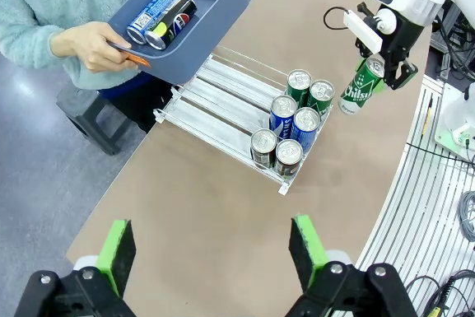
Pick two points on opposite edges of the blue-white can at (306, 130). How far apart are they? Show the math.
Actual size ≈ 4.7 cm
Edge pixels: (292, 125), (315, 133)
Size in the image = √((315 − 292)² + (133 − 125)²) = 24 px
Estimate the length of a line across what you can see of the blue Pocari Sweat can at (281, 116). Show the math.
Actual size ≈ 4.4 cm
Edge pixels: (270, 114), (292, 118)
Size in the image = √((292 − 270)² + (118 − 114)²) = 22 px
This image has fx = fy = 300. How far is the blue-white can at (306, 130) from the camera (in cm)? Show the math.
Depth = focal length × actual size / size in the image = 300 × 4.7 / 24 = 58.8 cm
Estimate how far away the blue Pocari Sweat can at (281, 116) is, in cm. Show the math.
Depth = focal length × actual size / size in the image = 300 × 4.4 / 22 = 60.0 cm
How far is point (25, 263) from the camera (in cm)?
153.6
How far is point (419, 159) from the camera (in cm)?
73.5
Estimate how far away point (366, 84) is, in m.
0.504
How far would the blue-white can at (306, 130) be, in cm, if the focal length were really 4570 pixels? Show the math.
Depth = focal length × actual size / size in the image = 4570 × 4.7 / 24 = 895.0 cm
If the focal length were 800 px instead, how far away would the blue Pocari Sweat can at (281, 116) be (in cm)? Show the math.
Depth = focal length × actual size / size in the image = 800 × 4.4 / 22 = 160.0 cm
